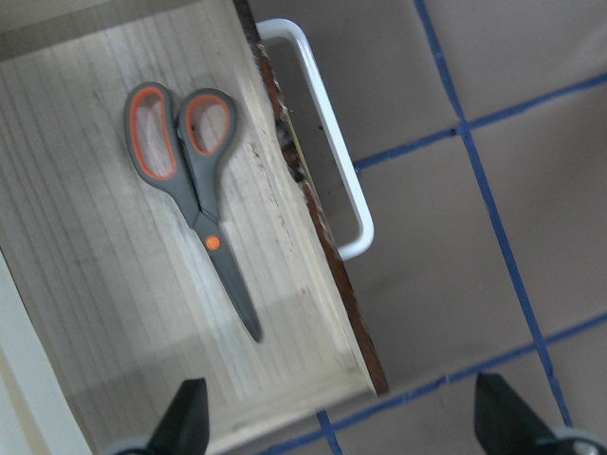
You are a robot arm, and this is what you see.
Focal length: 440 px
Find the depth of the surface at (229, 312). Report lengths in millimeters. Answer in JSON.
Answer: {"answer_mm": 319}
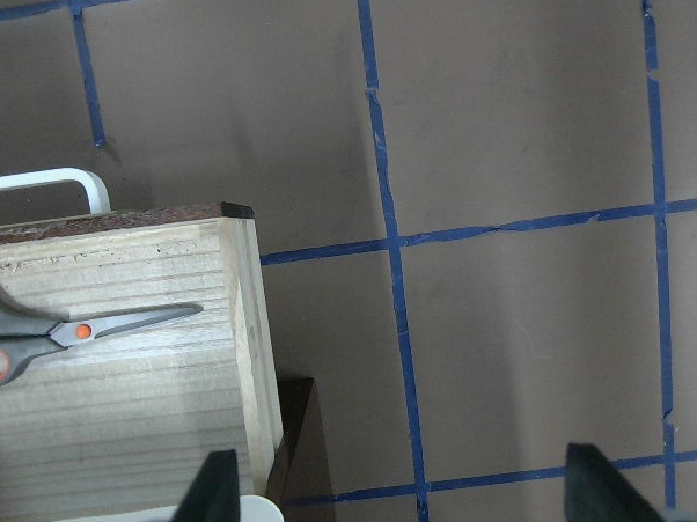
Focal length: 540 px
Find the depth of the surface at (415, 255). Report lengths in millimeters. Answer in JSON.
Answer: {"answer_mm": 483}
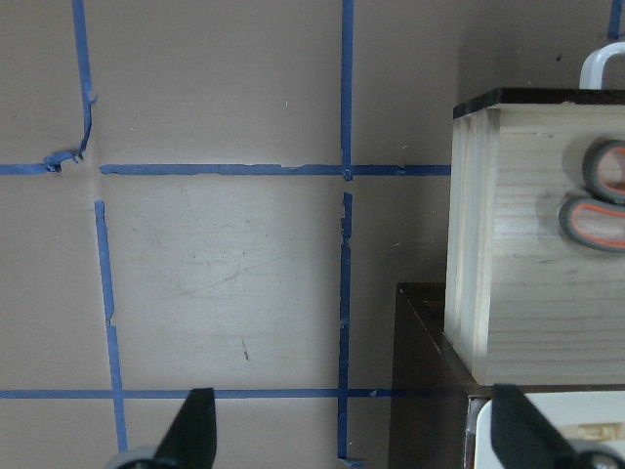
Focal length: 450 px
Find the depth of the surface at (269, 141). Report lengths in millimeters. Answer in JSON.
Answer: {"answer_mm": 428}
